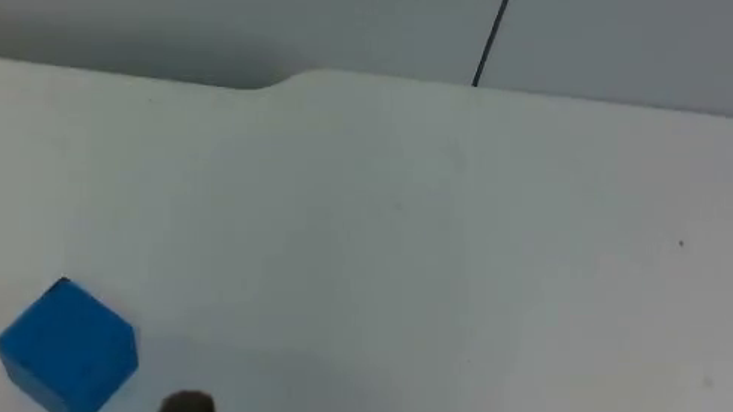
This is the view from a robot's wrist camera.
the blue block @ [68, 351] grip opening: 6.4 cm
the blue block @ [68, 351] depth: 46.0 cm
